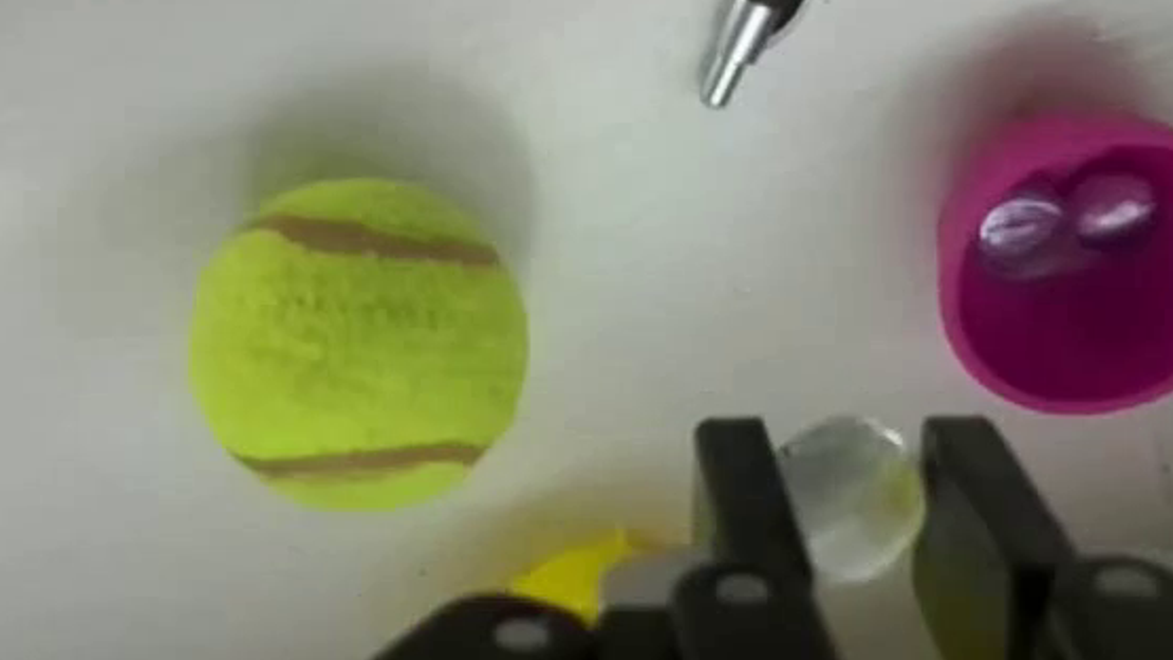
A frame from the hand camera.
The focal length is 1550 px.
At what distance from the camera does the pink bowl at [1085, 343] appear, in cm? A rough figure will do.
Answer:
Roughly 30 cm.
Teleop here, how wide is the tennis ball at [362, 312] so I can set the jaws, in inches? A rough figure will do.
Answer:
I'd put it at 2 in.
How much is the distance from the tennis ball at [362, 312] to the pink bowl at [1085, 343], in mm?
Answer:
~142 mm
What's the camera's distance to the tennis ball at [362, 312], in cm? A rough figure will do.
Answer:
Around 26 cm.
